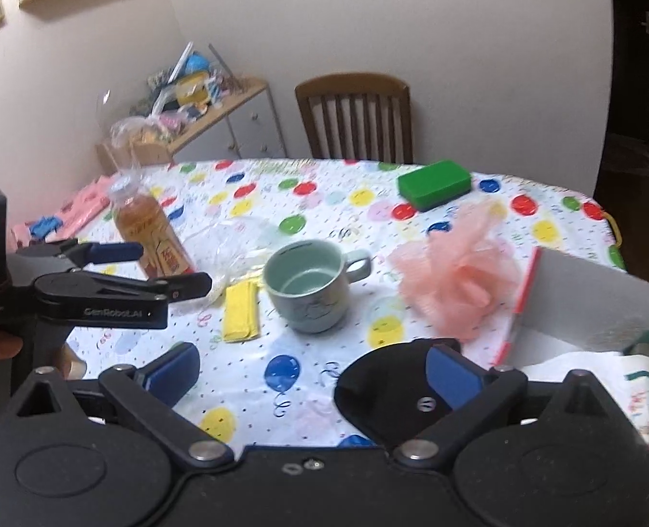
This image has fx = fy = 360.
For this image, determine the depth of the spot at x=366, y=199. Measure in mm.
565 millimeters or so.
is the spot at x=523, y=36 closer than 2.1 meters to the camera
yes
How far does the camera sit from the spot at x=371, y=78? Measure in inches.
Depth: 42.3 inches.
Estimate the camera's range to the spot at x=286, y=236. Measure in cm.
The camera is 53.2 centimeters from the spot at x=286, y=236.
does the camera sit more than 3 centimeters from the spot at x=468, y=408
yes
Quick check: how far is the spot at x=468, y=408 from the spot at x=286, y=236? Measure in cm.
About 47.5 centimeters, straight-line.
